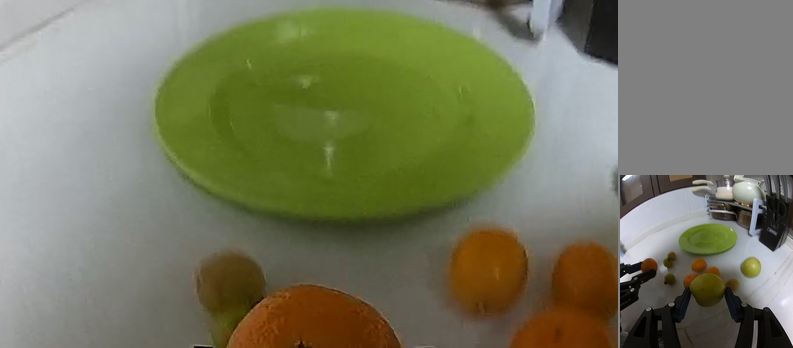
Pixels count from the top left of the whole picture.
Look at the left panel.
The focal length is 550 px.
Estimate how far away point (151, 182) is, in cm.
28.7
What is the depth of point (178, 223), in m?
0.264
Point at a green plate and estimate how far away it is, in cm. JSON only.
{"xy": [343, 116], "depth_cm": 31.7}
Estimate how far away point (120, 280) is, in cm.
23.9
